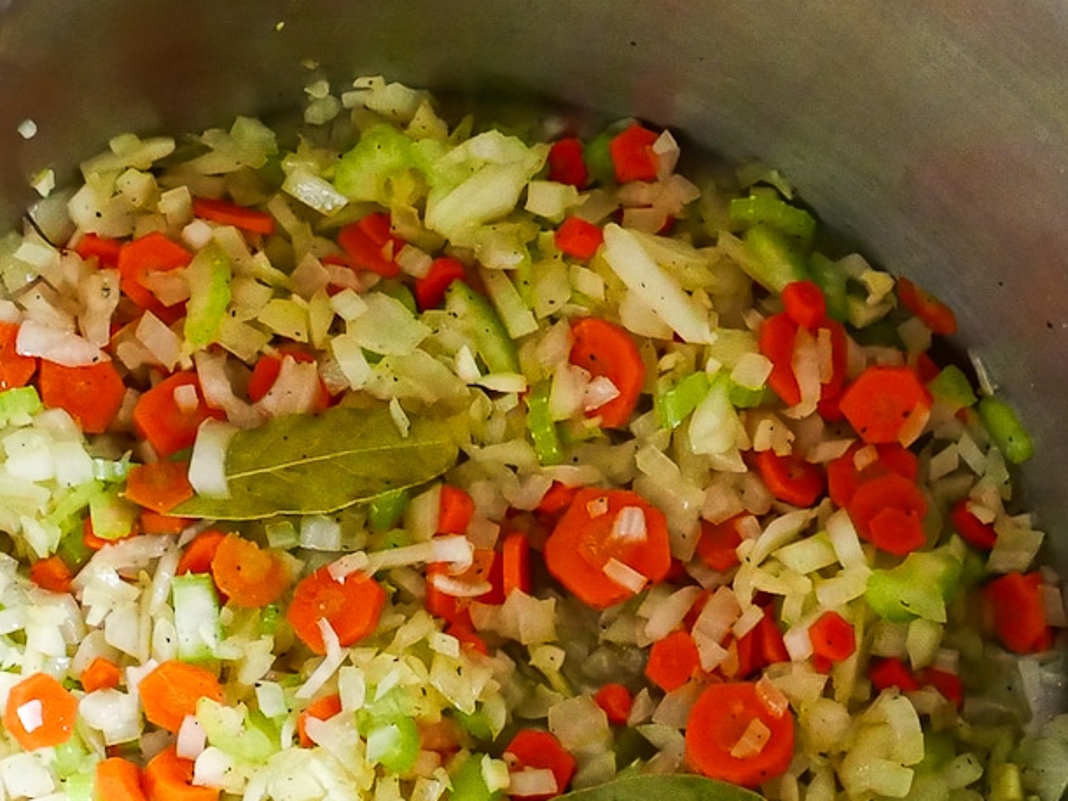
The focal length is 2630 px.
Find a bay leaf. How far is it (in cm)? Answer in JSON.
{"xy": [327, 462], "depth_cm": 44.8}
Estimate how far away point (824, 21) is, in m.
0.422
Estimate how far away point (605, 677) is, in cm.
46.0
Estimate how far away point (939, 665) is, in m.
0.450
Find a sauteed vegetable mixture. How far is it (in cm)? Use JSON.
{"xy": [432, 719], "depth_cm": 44.9}
